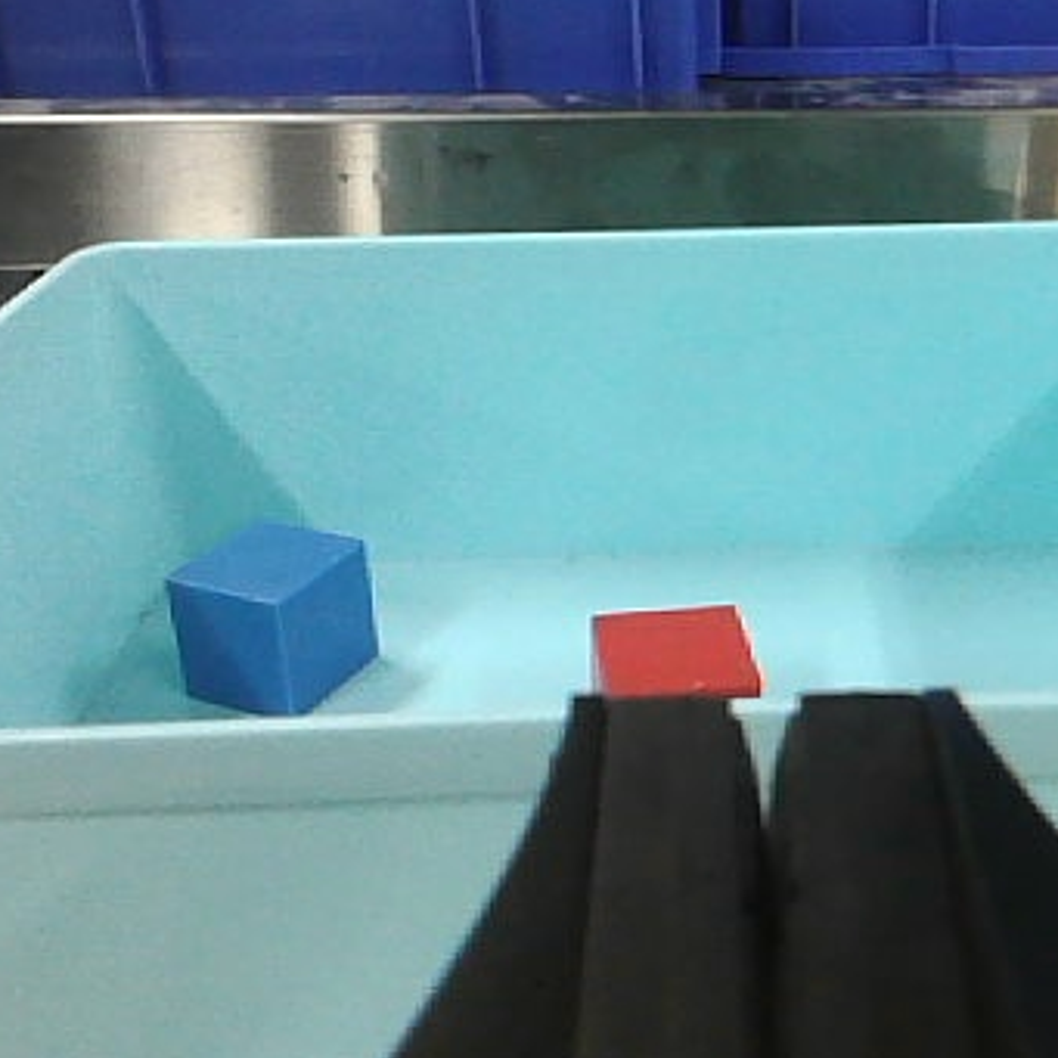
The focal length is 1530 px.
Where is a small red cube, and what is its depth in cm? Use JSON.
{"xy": [674, 656], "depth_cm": 34.2}
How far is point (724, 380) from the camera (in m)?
0.434
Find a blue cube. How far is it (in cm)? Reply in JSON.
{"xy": [268, 615], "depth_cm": 36.5}
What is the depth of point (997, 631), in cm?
41.0
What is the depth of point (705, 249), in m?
0.422
